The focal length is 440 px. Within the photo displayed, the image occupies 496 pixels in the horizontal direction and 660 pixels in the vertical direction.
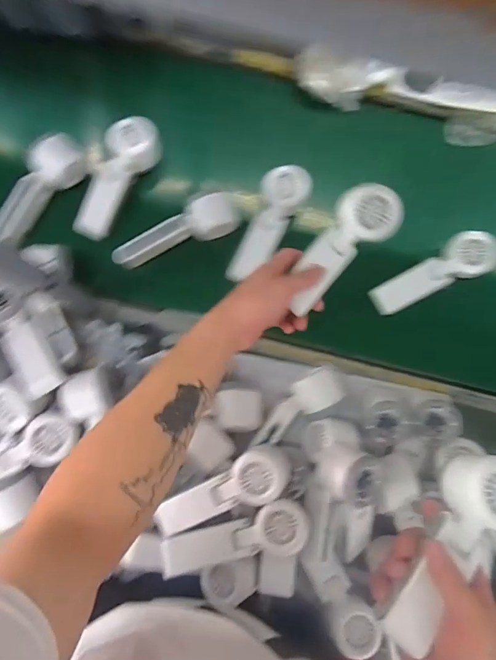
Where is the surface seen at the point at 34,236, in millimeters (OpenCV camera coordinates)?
(-301, -132, 628)

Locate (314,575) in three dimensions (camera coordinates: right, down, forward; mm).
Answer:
(80, 295, 534)

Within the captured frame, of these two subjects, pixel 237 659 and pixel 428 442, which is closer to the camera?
pixel 237 659

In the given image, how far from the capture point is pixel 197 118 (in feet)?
2.89

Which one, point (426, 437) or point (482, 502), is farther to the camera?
point (426, 437)

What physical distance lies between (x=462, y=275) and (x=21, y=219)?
606 mm

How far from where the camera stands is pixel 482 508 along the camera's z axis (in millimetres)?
347

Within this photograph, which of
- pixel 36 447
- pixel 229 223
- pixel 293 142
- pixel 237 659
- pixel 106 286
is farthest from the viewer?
pixel 293 142

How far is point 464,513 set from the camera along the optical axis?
0.36m

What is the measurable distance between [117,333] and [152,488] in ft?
0.88

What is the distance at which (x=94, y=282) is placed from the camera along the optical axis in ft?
2.23

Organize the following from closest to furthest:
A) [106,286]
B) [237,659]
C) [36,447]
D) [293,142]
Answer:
[237,659] → [36,447] → [106,286] → [293,142]

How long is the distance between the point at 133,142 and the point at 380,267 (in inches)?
21.59

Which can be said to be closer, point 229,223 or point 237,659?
point 237,659

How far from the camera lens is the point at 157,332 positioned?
0.60 m

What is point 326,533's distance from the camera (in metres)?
0.52

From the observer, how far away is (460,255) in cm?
59.1

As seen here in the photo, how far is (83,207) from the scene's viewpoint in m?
0.60

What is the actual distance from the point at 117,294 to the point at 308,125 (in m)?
0.51

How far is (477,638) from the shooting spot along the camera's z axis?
31.2 centimetres

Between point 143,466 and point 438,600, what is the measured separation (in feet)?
0.80

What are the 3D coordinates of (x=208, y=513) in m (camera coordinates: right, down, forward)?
(-0.045, 0.210, 0.509)

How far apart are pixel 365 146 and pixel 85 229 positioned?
0.58 metres
